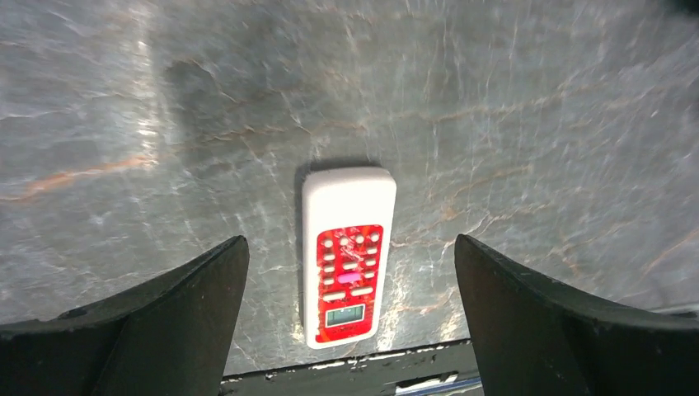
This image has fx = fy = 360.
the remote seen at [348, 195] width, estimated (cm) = 5.3
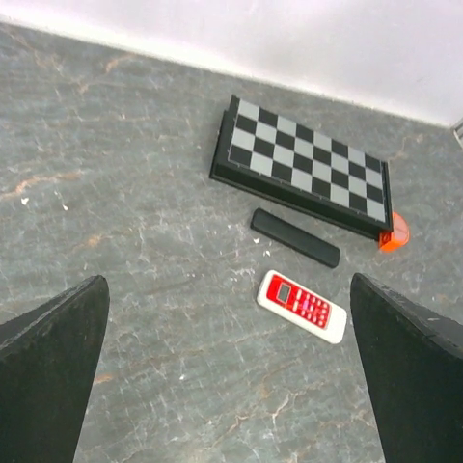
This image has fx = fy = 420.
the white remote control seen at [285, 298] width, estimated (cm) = 5.1
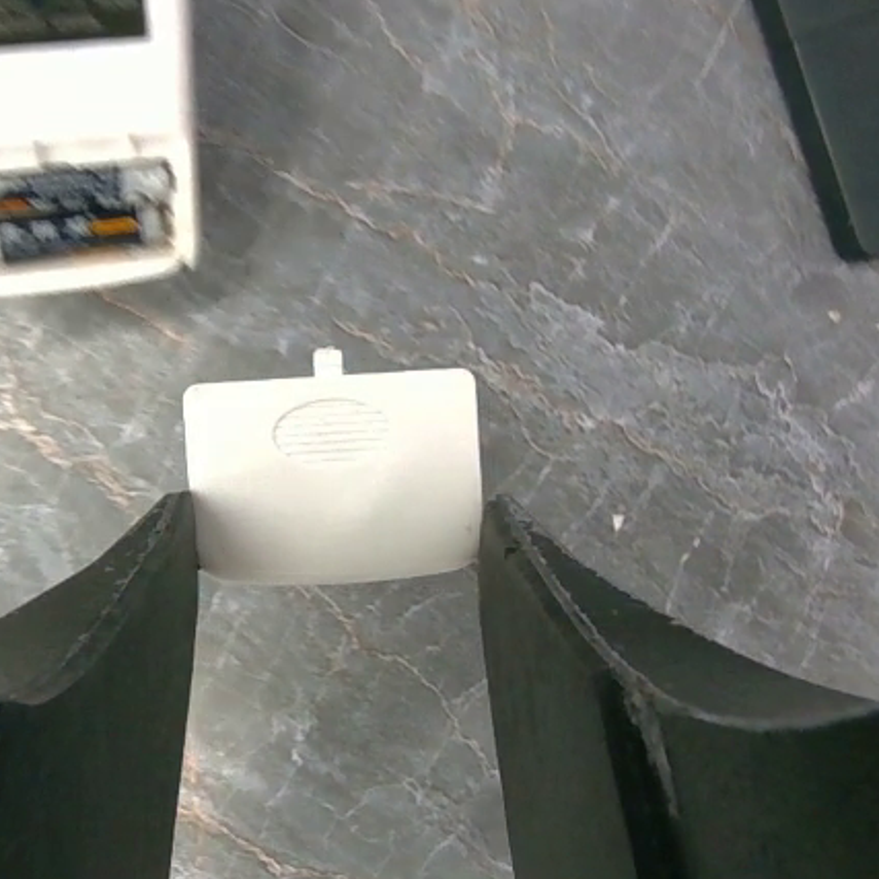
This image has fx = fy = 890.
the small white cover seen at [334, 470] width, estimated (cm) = 4.8
